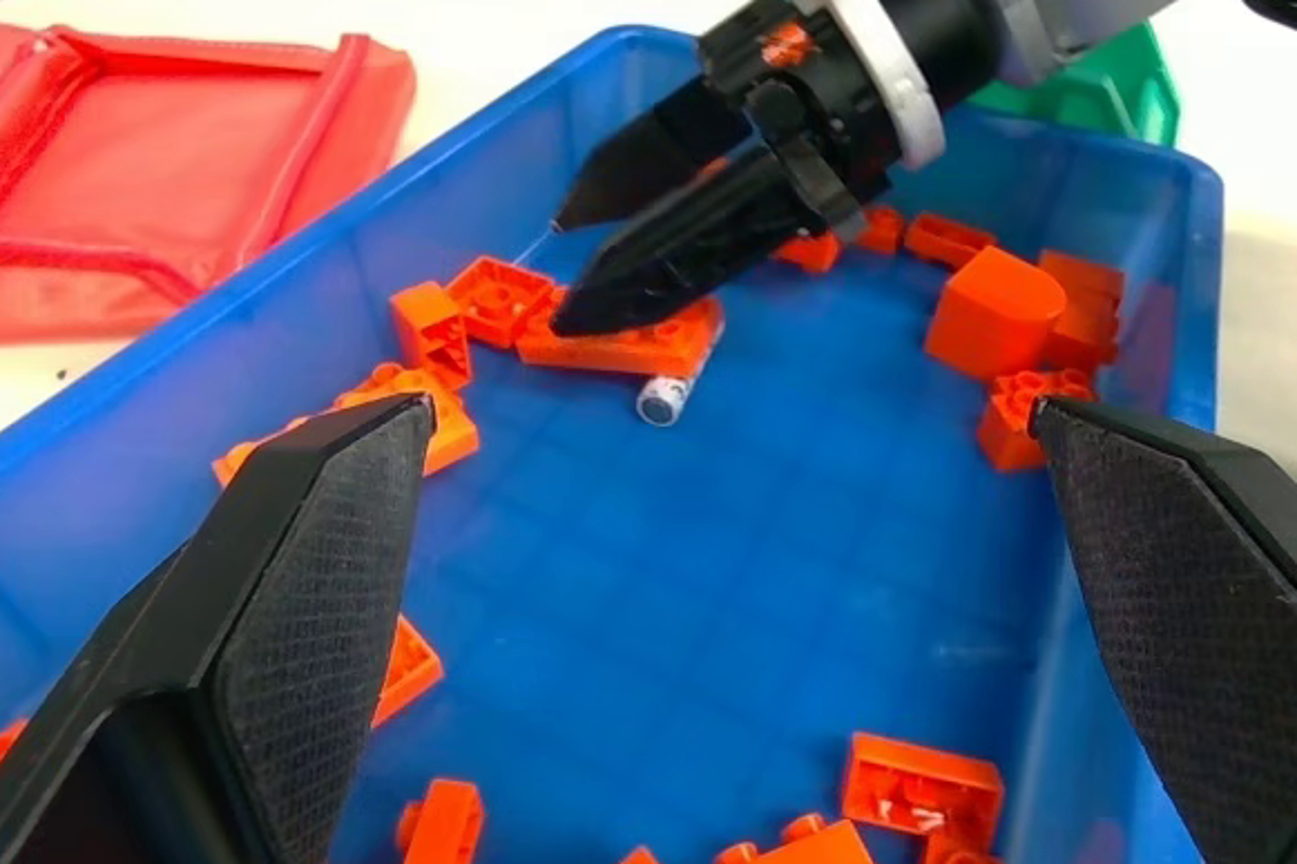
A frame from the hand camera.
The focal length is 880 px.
(1) Can you estimate how wide the orange two-by-four brick at <900, 786> actually is? Use a full sentence.
Solution: In reality, the orange two-by-four brick at <900, 786> is 17 millimetres wide.
(2) In this picture, how far from the camera is the orange two-by-four brick at <900, 786>? Use a full sentence.
Solution: The orange two-by-four brick at <900, 786> is at a depth of 183 millimetres.
(3) How long does the orange two-by-four brick at <900, 786> measure from end to end? Use a full sentence.
Solution: The longest side of the orange two-by-four brick at <900, 786> is approximately 31 millimetres.
